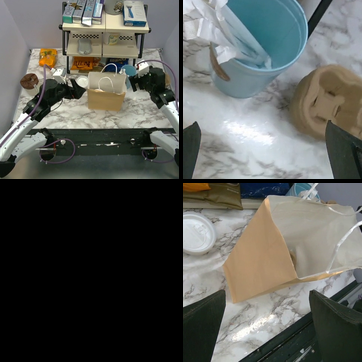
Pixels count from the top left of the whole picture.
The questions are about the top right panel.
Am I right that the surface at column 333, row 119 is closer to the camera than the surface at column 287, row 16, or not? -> No.
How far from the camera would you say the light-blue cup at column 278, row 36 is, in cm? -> 31.9
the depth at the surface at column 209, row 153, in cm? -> 33.9
